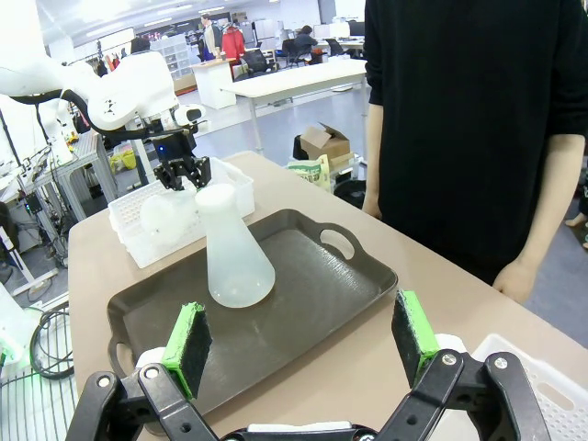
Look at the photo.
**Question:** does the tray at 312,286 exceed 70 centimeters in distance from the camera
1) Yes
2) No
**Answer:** 2

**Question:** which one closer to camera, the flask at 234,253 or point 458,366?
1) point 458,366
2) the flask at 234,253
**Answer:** 1

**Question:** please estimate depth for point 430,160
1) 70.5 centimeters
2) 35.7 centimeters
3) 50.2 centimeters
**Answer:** 3

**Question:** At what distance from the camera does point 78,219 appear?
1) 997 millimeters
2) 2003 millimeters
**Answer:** 2

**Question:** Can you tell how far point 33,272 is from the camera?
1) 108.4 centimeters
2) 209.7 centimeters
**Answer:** 2

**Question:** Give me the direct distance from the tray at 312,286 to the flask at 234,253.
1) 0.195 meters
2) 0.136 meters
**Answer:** 2

